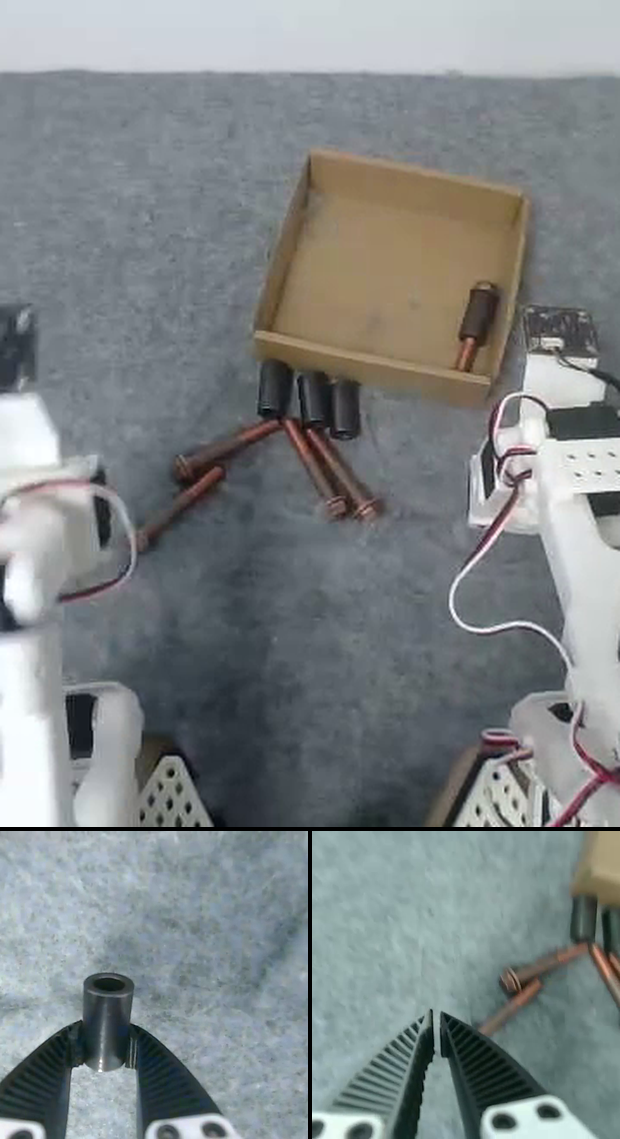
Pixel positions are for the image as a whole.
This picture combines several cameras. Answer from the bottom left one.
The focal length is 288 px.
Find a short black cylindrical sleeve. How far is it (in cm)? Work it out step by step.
Position in the image: (108, 1016)
Edges: (104, 1071), (109, 972)
Size in the image = sqrt((109 - 104)^2 + (1071 - 972)^2) = 99 px
Actual size: about 4.0 cm
Distance from the camera = focal length * actual size / size in the image = 288 * 4.0 / 99 = 11.6 cm
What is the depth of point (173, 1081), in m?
0.09
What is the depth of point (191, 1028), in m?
0.14
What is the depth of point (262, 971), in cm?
13.3
